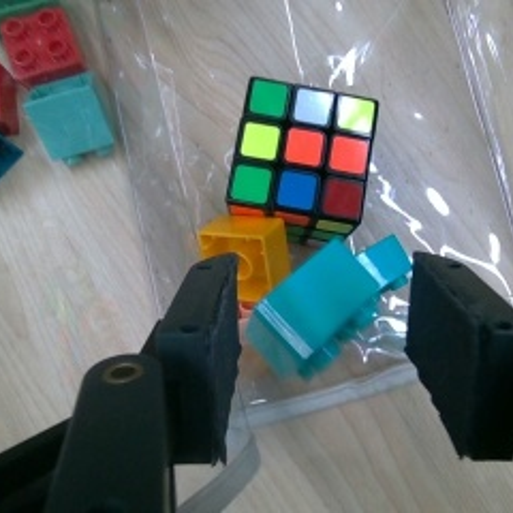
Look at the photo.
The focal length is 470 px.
The teal toy brick at (65, 103) less wide than 5 cm? Return a boolean.
True

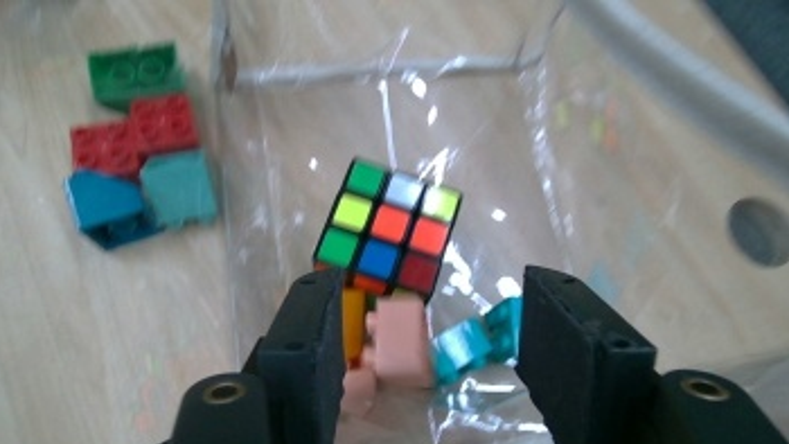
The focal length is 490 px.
The teal block at (174, 174) less wide than 1.5 cm? Return a boolean.
False

